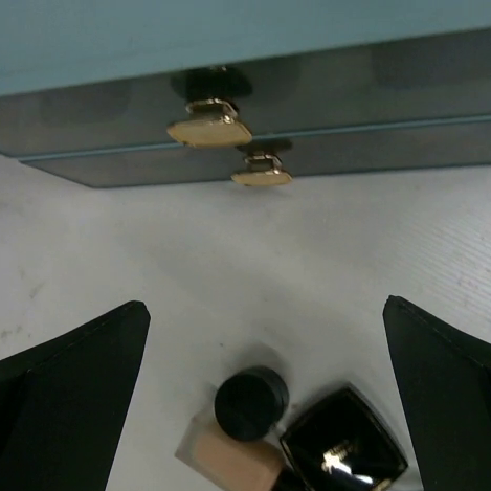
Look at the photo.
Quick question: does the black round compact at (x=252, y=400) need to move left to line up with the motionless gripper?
No
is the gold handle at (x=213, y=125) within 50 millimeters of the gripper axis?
Yes
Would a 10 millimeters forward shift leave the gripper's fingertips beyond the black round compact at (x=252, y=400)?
No
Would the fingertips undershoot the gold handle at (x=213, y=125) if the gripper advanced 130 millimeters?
No
